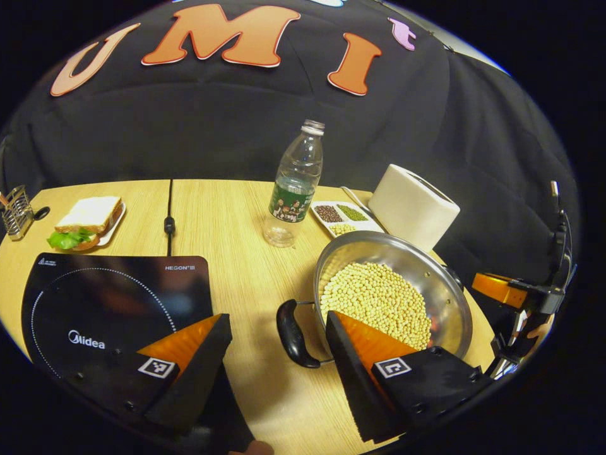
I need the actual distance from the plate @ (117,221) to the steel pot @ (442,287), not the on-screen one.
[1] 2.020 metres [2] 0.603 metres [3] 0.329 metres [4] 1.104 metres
[2]
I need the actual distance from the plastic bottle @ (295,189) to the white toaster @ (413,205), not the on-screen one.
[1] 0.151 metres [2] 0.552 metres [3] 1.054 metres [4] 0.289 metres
[4]
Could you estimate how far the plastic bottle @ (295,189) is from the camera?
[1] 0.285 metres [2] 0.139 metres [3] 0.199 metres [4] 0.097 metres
[1]
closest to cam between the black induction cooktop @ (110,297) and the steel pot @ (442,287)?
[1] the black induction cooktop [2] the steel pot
[1]
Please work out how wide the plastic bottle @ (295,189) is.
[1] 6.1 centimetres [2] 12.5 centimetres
[1]
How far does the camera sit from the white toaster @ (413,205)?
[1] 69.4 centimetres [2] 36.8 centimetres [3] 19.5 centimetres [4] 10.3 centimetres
[2]
